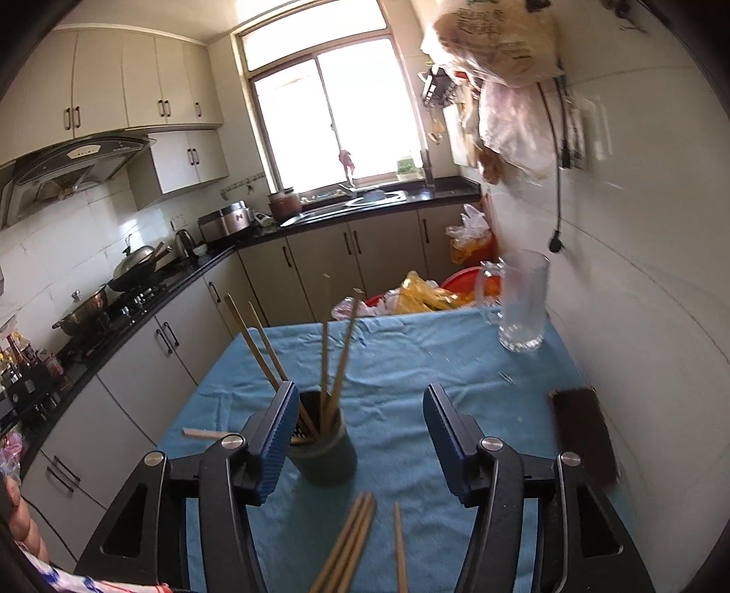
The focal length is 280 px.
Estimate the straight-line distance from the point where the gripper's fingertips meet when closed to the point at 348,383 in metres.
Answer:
0.322

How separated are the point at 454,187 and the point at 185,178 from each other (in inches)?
65.76

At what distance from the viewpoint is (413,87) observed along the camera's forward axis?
134.3cm

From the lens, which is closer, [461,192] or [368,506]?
[368,506]

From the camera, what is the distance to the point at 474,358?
0.425 metres

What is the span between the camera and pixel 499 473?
6.1cm

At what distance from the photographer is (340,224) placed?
140.8 centimetres

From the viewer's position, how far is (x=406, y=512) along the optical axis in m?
0.245

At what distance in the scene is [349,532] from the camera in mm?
234

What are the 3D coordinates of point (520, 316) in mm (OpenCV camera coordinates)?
(250, 2, 387)

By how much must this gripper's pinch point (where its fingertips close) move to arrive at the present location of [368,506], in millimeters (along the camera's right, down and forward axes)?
(8, 176, 129)

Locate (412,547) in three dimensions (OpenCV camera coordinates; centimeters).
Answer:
(5.2, 23.5, 20.7)

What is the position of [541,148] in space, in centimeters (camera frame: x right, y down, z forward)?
(38.2, -35.2, 41.8)

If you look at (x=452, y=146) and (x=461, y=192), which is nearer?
(x=461, y=192)

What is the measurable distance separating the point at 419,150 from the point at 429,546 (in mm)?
1969

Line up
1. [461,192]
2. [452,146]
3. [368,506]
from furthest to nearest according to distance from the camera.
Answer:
[452,146], [461,192], [368,506]

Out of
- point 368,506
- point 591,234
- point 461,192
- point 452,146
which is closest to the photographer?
point 368,506

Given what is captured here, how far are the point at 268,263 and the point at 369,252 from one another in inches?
24.33

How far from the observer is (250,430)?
0.083 meters

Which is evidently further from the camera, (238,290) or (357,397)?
(238,290)

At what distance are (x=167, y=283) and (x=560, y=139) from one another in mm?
1654

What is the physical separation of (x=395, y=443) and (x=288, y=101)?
2.226 m

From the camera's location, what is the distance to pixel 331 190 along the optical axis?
1.925 m

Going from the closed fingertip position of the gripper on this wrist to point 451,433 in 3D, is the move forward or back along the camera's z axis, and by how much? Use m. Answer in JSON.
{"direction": "back", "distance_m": 0.046}

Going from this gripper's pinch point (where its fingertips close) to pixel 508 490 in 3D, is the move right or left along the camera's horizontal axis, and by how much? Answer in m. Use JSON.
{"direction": "right", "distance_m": 0.037}

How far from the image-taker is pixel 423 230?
135.5 centimetres

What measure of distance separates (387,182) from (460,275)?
120.0 cm
